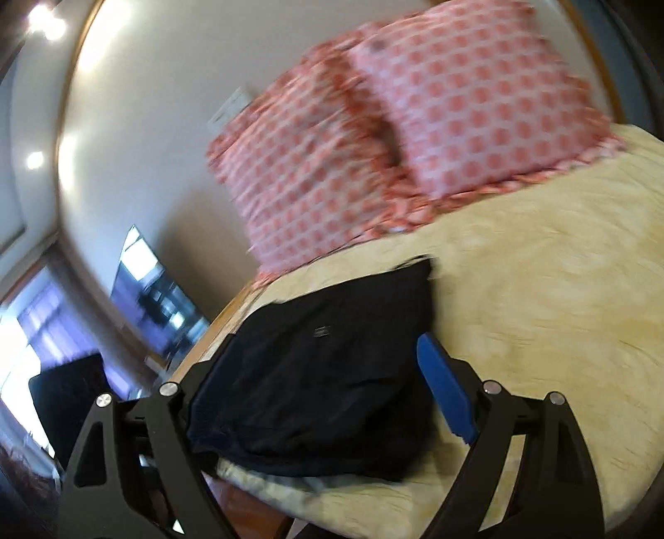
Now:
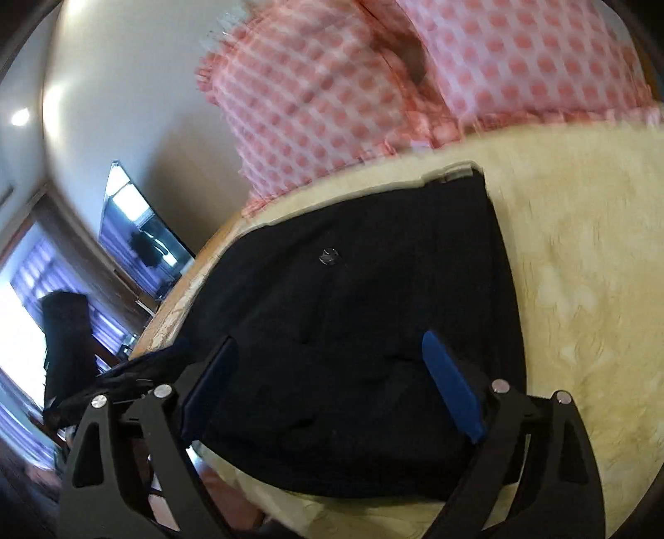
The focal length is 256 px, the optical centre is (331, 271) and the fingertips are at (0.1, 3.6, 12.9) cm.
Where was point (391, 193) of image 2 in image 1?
[369, 277]
